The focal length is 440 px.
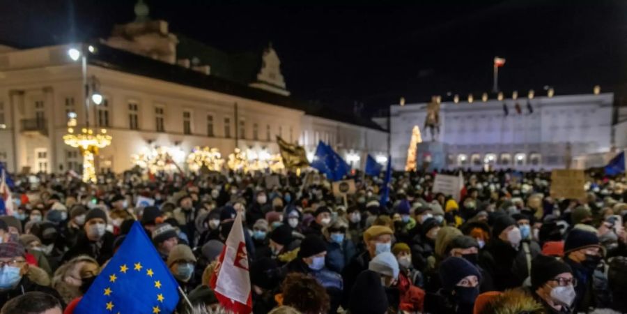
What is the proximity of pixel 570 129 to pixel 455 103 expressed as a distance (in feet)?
54.7

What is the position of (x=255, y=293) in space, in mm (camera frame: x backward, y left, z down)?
(-3984, 525, 1229)

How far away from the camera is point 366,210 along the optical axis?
9.12m

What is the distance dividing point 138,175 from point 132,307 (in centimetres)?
2244

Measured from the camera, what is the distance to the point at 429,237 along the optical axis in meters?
6.09

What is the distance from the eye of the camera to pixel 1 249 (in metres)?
3.49

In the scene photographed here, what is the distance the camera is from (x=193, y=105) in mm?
36938

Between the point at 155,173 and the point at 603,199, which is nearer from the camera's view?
the point at 603,199

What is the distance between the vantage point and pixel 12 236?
18.2 ft

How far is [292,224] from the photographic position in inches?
311

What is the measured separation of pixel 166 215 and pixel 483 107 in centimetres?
6834

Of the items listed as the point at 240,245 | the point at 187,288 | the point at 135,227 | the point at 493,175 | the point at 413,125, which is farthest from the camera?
the point at 413,125

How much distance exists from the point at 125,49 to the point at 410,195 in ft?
121

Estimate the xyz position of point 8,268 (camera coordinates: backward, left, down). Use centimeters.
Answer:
(-348, 241, 88)

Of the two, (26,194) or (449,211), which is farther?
(26,194)

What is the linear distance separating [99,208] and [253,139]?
124 feet

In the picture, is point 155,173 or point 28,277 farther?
point 155,173

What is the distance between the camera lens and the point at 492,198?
1177 cm

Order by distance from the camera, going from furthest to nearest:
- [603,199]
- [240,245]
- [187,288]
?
[603,199] > [187,288] > [240,245]

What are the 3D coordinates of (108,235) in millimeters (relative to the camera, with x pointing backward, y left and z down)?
(-5918, 2750, 1050)

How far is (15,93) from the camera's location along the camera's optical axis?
29281 millimetres

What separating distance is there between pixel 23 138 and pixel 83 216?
88.8 ft

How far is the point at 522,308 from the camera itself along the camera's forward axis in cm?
247
